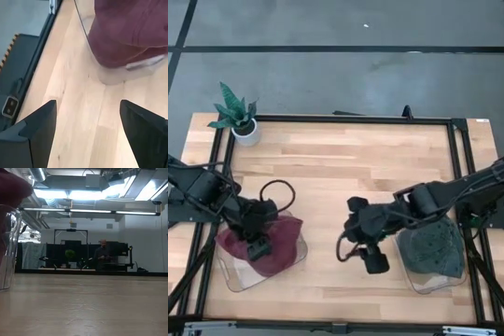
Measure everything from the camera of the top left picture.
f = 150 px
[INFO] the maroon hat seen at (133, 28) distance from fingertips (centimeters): 21.5
